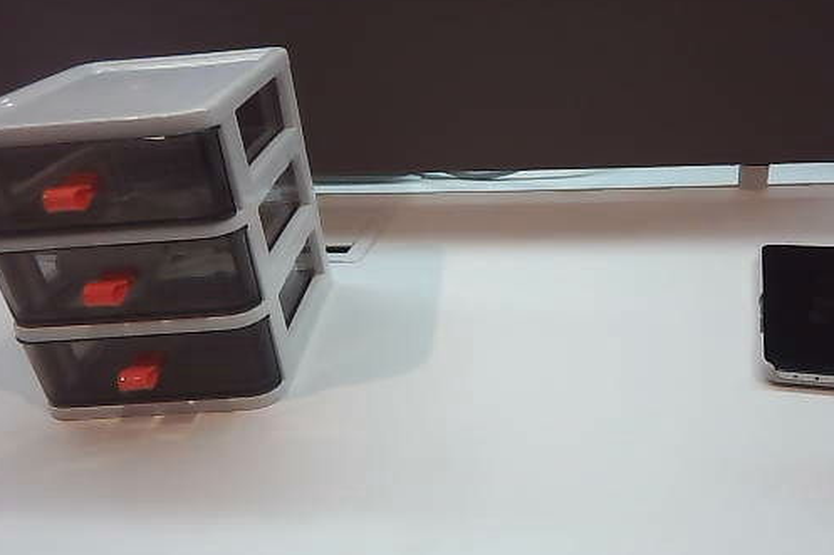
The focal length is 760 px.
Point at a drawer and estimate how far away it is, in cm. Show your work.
Pixel: (198, 275)
Edge pixels: (3, 293), (254, 270)
Size in the image = sqrt((254 - 3)**2 + (293 - 270)**2) = 252 px
Real size ~ 12.4 cm
Distance from the camera = focal length * real size / size in the image = 760 * 12.4 / 252 = 37.4 cm
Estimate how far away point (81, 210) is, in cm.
34.2
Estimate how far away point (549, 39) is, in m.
0.593
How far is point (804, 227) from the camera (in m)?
0.563
